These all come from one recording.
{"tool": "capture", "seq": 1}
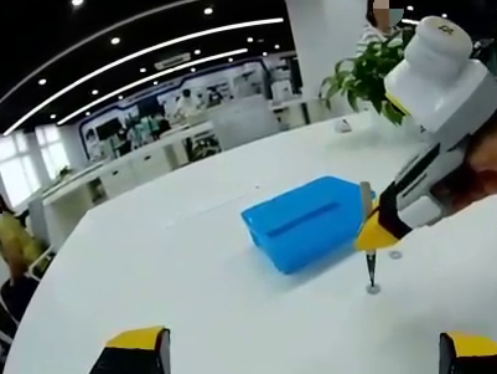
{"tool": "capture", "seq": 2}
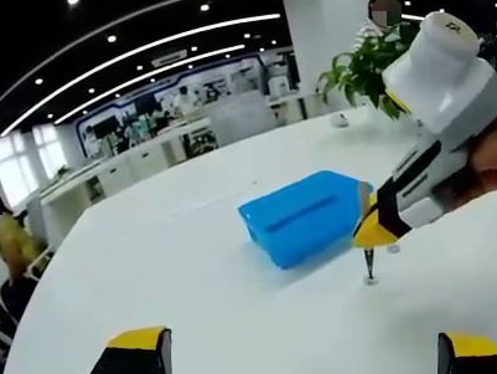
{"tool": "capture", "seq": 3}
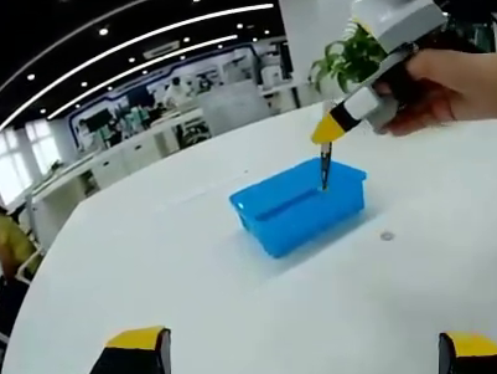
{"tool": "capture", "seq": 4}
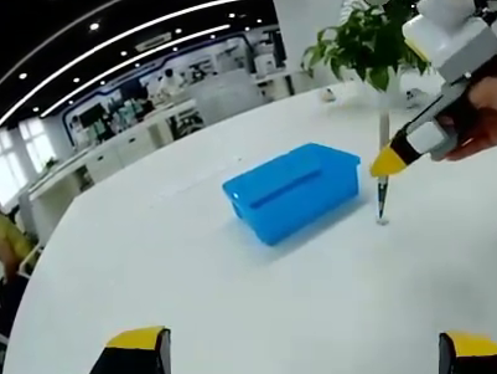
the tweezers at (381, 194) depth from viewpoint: 0.26 meters
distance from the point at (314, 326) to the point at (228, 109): 1.64 meters
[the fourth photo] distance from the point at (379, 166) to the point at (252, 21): 5.40 meters
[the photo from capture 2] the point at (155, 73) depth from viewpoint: 4.87 meters
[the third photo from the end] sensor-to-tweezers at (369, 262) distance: 0.24 meters
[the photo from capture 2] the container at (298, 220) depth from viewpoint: 0.41 meters
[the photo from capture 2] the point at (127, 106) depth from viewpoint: 4.92 meters
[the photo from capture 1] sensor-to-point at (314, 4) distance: 2.61 meters
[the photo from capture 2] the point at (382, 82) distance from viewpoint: 0.61 meters
